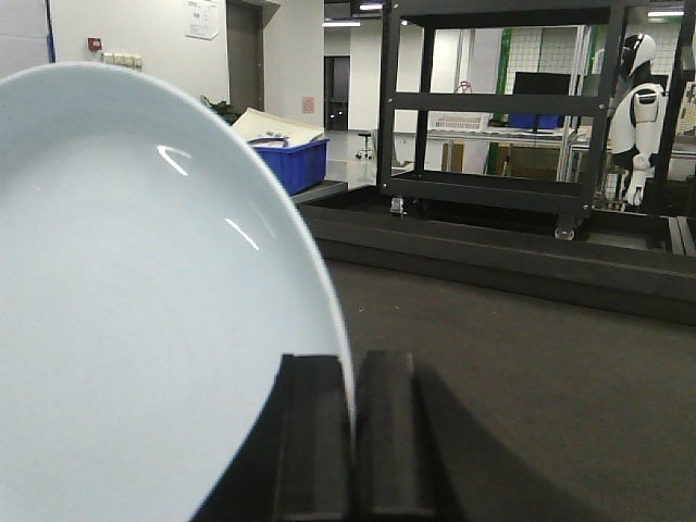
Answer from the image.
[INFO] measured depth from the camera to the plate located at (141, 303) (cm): 16.8
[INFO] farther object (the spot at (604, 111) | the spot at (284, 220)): spot at (604, 111)
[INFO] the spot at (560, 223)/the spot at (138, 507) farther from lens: spot at (560, 223)
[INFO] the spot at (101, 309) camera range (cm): 17.2
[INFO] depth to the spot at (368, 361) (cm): 11.0
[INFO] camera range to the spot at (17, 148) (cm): 17.9
